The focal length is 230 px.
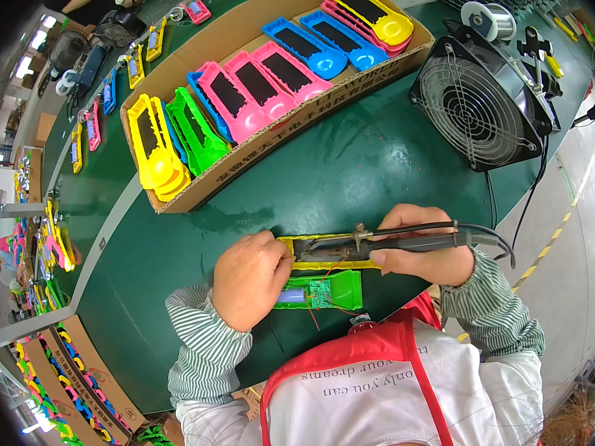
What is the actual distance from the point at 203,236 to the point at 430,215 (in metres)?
0.30

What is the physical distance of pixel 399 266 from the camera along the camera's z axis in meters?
0.19

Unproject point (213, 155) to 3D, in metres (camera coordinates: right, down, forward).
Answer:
(-0.108, -0.086, 0.271)

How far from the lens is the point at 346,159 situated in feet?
0.95

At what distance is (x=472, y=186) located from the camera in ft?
0.86

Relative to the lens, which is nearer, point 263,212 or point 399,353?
point 399,353

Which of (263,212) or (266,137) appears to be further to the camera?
(263,212)

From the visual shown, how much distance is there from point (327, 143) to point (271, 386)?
0.31m

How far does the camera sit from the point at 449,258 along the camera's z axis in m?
0.18

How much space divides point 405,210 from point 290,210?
154mm

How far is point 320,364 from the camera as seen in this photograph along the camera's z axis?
0.22 meters

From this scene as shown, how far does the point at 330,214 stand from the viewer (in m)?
0.29

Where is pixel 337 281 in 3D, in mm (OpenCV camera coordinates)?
(51, 77, 292)

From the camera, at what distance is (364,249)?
0.717 ft

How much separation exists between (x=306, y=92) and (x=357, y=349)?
32.4 centimetres

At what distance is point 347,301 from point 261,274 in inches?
5.24

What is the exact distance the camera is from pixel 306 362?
227mm

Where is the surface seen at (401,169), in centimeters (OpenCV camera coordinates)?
(13.7, -7.2, 27.7)

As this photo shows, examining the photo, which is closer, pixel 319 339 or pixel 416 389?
pixel 416 389

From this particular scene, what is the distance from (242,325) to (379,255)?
0.15m

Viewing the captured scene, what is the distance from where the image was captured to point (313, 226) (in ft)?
0.98
